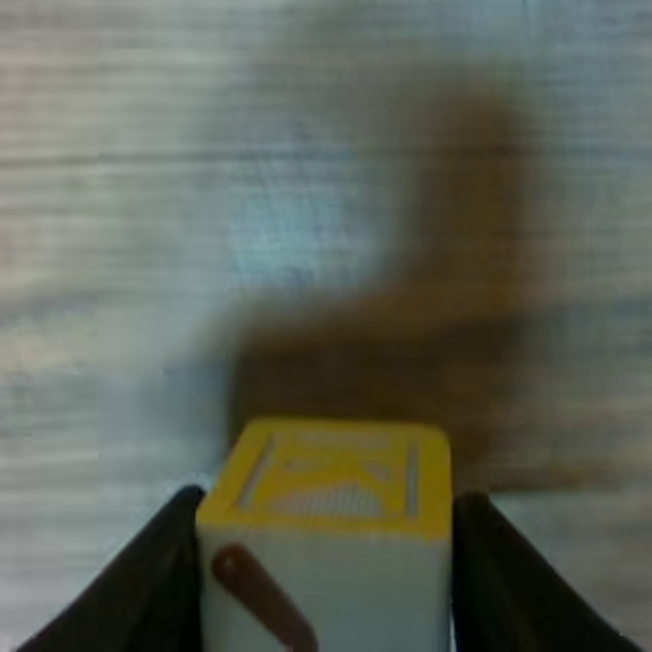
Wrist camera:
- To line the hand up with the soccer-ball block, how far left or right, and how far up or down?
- 0.3 cm left, 1.2 cm up
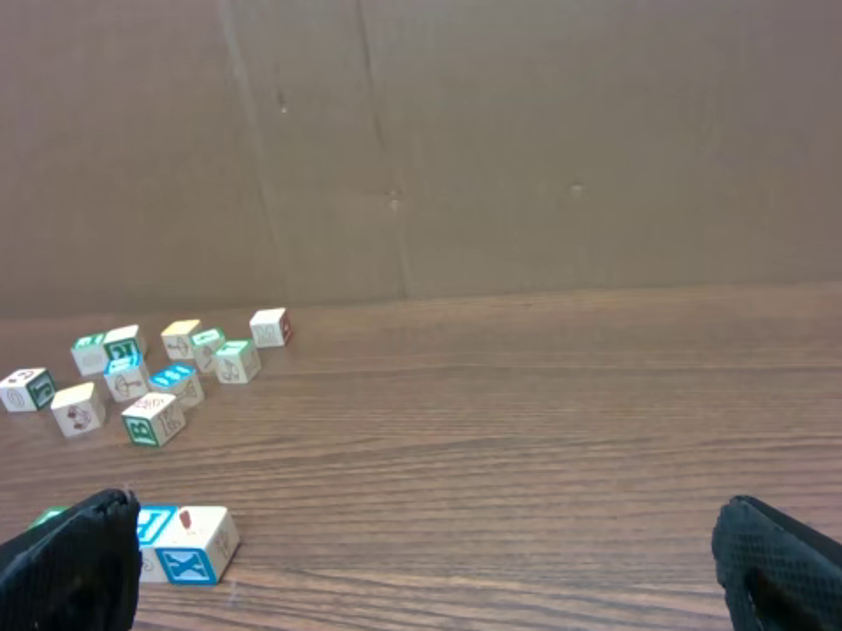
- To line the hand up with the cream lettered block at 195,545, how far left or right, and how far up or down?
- 13.6 cm left, 17.3 cm down
